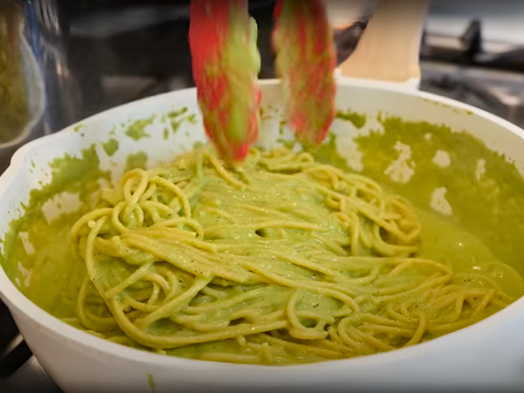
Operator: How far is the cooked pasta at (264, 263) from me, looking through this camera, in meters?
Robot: 0.352
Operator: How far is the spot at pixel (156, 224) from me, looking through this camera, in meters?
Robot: 0.366
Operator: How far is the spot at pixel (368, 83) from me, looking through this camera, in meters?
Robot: 0.440
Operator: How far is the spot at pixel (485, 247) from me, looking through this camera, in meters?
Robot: 0.406
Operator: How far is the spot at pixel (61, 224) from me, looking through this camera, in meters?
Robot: 0.394
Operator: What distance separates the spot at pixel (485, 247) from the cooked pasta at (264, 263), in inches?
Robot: 5.0
